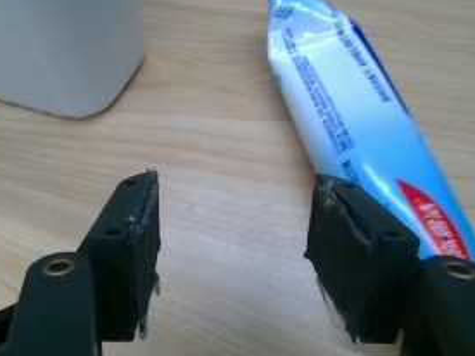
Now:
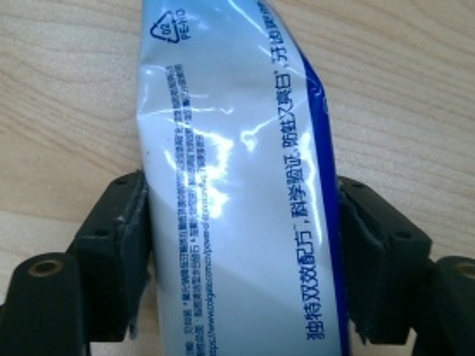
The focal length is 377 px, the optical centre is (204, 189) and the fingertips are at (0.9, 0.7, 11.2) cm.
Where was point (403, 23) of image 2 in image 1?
[396, 33]
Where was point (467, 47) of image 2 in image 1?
[434, 40]
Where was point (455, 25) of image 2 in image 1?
[425, 32]
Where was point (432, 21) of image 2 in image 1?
[412, 31]
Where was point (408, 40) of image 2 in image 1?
[401, 39]
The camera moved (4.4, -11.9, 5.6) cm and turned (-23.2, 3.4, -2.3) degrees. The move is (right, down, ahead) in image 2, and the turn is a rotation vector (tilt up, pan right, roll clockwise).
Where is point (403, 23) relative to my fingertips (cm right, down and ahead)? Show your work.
Match in image 1: (396, 33)
Lens distortion: small
Corrected for the turn = (396, 33) rotated by (23.2, -3.4, 2.3) degrees = (433, -175)
Shift in y = -175 - 23 = -198 px
Pixels from centre = -175 - 189 = -364 px
Depth = (focal length × move down - pixels from centre × move ahead) / shift = (377 × (-11.9) - (-364) × 5.6) / (-198) = (-4486.3 - (-2038.4)) / (-198) = -2447.9 / (-198) = 12.4 cm
Right of the camera = (x - centre x) × depth / focal length = (403 - 204) × 12.4 / 377 = 6.5 cm
Down from the camera = (y - centre y) × depth / focal length = (23 - 189) × 12.4 / 377 = -5.5 cm
Offset = (right, down, depth) - fingertips = (6.5, -5.5, 12.4) - (0.9, 0.7, 11.2) = (5.6, -6.2, 1.2) cm
Between the fingers? no
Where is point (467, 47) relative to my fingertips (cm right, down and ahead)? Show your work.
Match in image 1: (434, 40)
Lens distortion: small
Corrected for the turn = (434, 40) rotated by (23.2, -3.4, 2.3) degrees = (476, -159)
Shift in y = -159 - 47 = -206 px
Pixels from centre = -159 - 189 = -348 px
Depth = (focal length × move down - pixels from centre × move ahead) / shift = (377 × (-11.9) - (-348) × 5.6) / (-206) = (-4486.3 - (-1948.8)) / (-206) = -2537.5 / (-206) = 12.3 cm
Right of the camera = (x - centre x) × depth / focal length = (467 - 204) × 12.3 / 377 = 8.6 cm
Down from the camera = (y - centre y) × depth / focal length = (47 - 189) × 12.3 / 377 = -4.6 cm
Offset = (right, down, depth) - fingertips = (8.6, -4.6, 12.3) - (0.9, 0.7, 11.2) = (7.7, -5.3, 1.1) cm
Between the fingers? no
